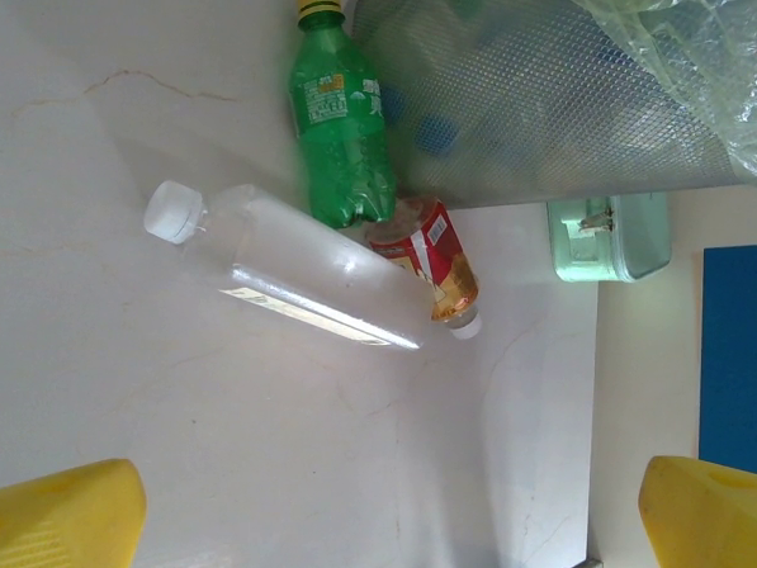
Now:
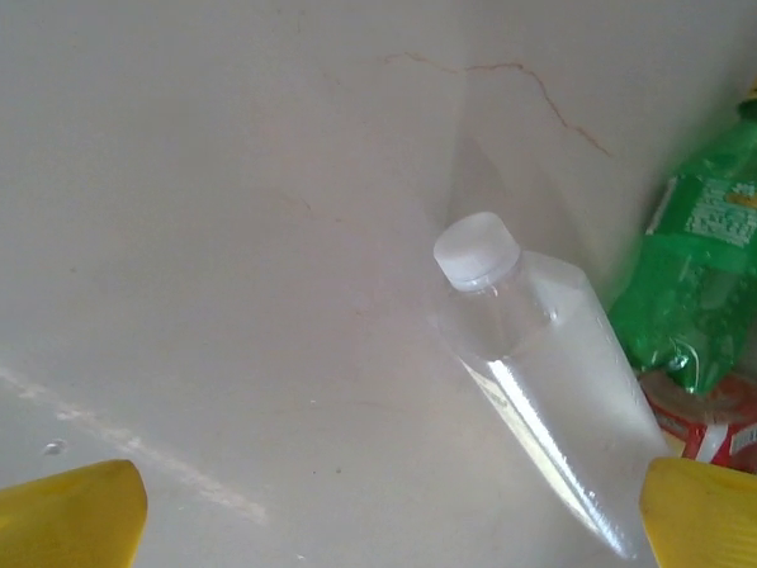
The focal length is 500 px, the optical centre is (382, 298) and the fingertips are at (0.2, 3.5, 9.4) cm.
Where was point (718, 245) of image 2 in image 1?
[335, 122]
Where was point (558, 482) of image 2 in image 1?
[345, 329]
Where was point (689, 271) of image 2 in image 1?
[330, 148]
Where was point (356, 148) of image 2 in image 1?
[39, 190]
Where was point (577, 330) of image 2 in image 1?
[274, 224]
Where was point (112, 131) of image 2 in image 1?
out of view
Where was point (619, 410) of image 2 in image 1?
[339, 257]
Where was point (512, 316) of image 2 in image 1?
[223, 239]
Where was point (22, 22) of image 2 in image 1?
out of view
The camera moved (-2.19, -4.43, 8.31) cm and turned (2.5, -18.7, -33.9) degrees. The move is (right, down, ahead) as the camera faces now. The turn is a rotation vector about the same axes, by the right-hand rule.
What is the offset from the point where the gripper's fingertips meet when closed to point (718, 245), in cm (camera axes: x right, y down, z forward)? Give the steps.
Match in image 1: (335, 122)
Lens distortion: small
Without the rotation = (335, 122) rotated by (-2.5, 18.7, 33.9) degrees = (596, 189)
Disparity in x = 596 - 718 = -122 px
Pixels from centre = 596 - 382 = 214 px
Depth = (focal length × move right - pixels from centre × move ahead) / disparity = (500 × (-2.19) - 214 × 8.31) / (-122) = (-1095 - 1778.34) / (-122) = -2873.34 / (-122) = 23.6 cm
Right of the camera ≈ 16.1 cm
Down from the camera ≈ -2.5 cm
Offset = (right, down, depth) - fingertips = (16.1, -2.5, 23.6) - (0.2, 3.5, 9.4) = (15.9, -6.0, 14.2) cm
Would the fingertips close on that exact spot? no
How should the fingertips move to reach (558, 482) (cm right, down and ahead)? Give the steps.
Match in image 1: (345, 329)
Lens distortion: small
Without the rotation = (345, 329) rotated by (-2.5, 18.7, 33.9) degrees = (483, 372)
Disparity in y = 372 - 482 = -110 px
Pixels from centre = 372 - 298 = 74 px
Depth = (focal length × move down - pixels from centre × move ahead) / disparity = (500 × (-4.43) - 74 × 8.31) / (-110) = (-2215 - 614.94) / (-110) = -2829.94 / (-110) = 25.7 cm
Right of the camera ≈ 9.2 cm
Down from the camera ≈ 9.6 cm
Offset = (right, down, depth) - fingertips = (9.2, 9.6, 25.7) - (0.2, 3.5, 9.4) = (9.0, 6.1, 16.3) cm
Would the fingertips close on that exact spot? no
